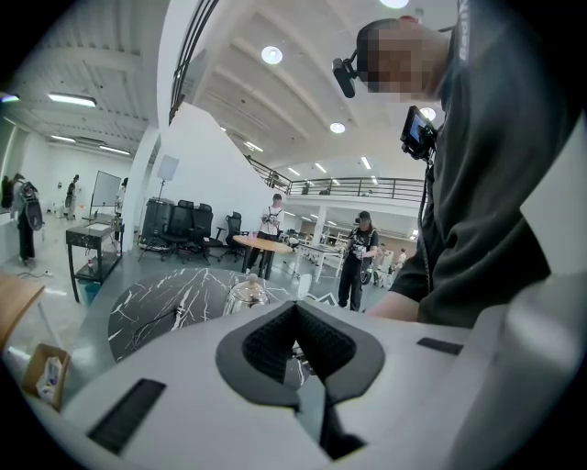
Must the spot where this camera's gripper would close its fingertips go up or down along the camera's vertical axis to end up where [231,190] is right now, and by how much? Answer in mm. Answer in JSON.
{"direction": "up", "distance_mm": 1311}

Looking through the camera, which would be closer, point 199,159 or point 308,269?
point 199,159

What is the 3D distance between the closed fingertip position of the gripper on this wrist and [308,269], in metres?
4.214

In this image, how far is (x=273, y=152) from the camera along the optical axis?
772.9cm

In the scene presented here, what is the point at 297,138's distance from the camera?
6162 mm

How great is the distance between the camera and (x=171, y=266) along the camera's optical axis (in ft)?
6.006

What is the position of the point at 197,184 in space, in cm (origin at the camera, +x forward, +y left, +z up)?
(299.6, 244.7, 128.7)

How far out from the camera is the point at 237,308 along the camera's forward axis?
0.289 meters

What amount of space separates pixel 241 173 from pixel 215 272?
386.3 centimetres

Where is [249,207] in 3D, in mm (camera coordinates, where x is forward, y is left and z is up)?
(4179, 1406, 836)

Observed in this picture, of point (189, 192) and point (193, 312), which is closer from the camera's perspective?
point (193, 312)

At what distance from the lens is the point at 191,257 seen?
2417 mm

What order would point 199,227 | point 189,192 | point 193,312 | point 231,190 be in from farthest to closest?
point 231,190 > point 189,192 > point 199,227 > point 193,312

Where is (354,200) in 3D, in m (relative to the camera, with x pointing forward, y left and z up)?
(4.636, -2.160, 1.214)

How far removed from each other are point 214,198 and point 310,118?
5.070 metres

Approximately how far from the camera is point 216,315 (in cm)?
42.7

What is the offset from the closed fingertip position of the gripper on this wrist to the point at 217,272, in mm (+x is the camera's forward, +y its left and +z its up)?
(654, 469, -175)

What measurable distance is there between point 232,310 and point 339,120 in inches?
264.61

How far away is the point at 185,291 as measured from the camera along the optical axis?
488mm

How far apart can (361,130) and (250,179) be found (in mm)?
4906

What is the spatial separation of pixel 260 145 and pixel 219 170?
16.971ft

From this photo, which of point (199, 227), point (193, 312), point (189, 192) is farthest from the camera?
point (189, 192)

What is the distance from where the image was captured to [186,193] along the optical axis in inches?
111.85

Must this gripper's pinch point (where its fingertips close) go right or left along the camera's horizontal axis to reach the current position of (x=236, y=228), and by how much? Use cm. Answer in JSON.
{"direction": "left", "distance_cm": 145.7}

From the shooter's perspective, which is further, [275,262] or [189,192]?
[275,262]

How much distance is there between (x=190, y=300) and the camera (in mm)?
445

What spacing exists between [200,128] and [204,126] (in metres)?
0.164
